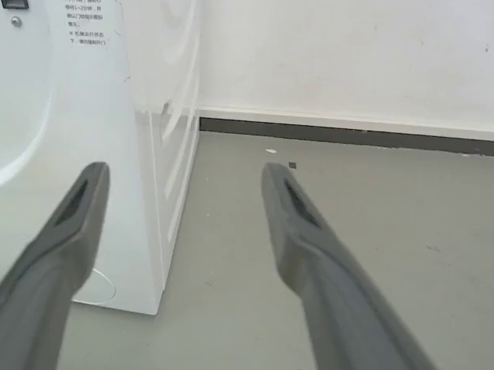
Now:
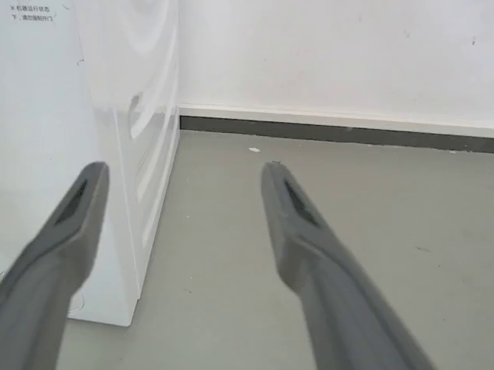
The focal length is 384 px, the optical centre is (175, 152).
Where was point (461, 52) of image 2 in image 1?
[474, 59]
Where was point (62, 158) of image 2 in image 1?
[104, 161]
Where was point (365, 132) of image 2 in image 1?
[380, 135]
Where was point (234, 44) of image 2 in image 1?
[253, 50]
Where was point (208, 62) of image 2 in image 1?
[228, 67]
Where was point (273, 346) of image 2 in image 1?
[289, 337]
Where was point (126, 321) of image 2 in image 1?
[153, 311]
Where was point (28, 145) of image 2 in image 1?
[75, 150]
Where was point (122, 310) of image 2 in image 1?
[150, 300]
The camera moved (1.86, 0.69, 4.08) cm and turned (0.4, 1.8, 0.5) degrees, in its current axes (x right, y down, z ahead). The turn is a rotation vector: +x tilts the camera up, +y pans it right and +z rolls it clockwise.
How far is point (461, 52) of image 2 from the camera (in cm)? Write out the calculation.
Match in image 1: (474, 59)
Lens distortion: too large to triangulate
Depth: about 72.1 cm
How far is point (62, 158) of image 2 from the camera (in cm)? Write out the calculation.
Match in image 1: (104, 161)
Lens distortion: small
With the camera's turn undone = (104, 161) rotated by (-0.4, -1.8, -0.5) degrees = (92, 164)
Disparity in x = 92 - 62 = 30 px
Pixels from centre = 92 - 175 = -83 px
Depth = (focal length * move right - pixels from centre * move ahead) / disparity = (384 * 1.86 - (-83) * 4.08) / 30 = (714.24 - (-338.64)) / 30 = 1052.88 / 30 = 35.1 cm
